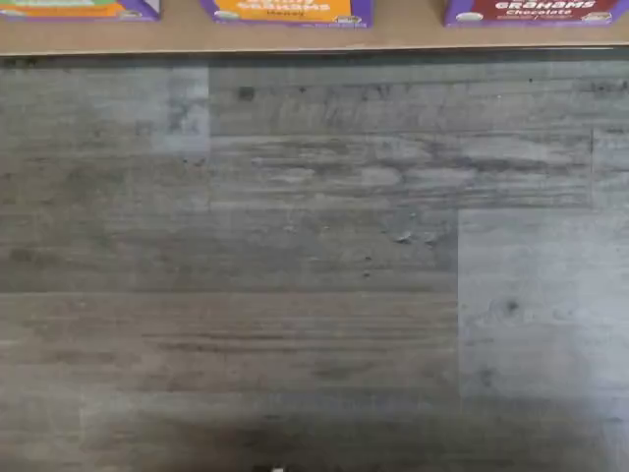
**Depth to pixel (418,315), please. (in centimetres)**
About 58.8 cm from the camera.

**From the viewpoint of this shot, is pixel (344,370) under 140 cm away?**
yes

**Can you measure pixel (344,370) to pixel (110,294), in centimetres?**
roughly 25.2 cm

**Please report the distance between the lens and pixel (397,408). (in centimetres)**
Somewhere near 59.4 cm.

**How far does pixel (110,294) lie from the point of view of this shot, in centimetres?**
The camera is 61.2 cm from pixel (110,294).

